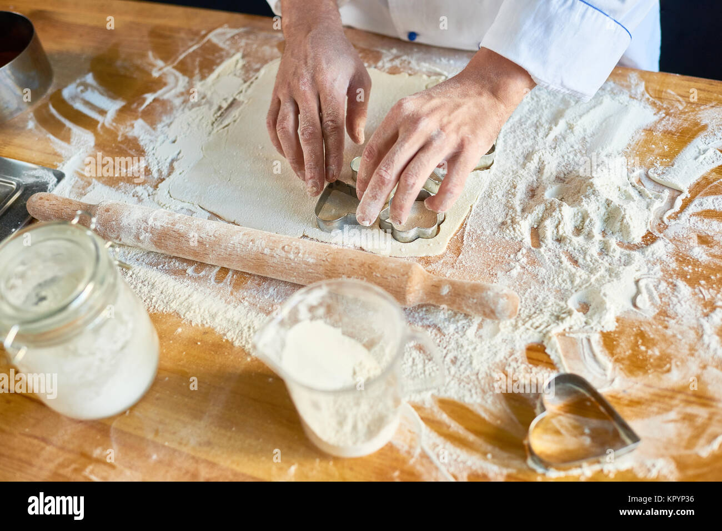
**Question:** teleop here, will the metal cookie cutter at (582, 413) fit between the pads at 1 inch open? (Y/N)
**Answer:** N

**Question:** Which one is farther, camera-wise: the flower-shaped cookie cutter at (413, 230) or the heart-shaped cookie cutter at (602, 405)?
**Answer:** flower-shaped cookie cutter

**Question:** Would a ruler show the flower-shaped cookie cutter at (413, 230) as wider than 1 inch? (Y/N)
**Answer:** Y

